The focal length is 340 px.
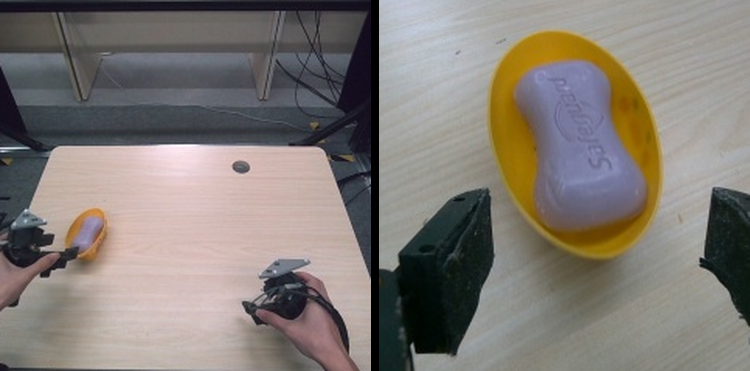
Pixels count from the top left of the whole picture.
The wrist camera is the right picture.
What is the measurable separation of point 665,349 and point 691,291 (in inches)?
1.29

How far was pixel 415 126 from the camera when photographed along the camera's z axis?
0.714 feet

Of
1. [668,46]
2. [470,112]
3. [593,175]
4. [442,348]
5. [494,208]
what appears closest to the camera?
[442,348]

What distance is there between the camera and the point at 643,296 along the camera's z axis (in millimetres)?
177

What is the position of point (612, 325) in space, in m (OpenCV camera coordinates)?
(0.024, 0.071, 0.171)

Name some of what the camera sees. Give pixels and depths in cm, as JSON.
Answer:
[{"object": "soap dish", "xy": [578, 145], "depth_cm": 15.9}]

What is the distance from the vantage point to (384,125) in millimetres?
218

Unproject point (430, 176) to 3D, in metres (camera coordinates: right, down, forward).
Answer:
(-0.079, -0.005, 0.203)

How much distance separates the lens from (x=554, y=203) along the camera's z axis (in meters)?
0.15

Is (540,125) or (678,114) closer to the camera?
(540,125)

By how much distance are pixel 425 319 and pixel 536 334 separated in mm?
108

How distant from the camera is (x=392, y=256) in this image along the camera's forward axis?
0.18 meters

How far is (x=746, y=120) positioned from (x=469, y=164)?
0.19 m

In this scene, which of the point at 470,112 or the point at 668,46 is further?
the point at 668,46

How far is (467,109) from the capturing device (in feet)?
0.74

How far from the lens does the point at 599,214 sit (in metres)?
0.15

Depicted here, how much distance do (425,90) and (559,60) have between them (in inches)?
3.88

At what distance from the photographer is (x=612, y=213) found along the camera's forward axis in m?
0.15
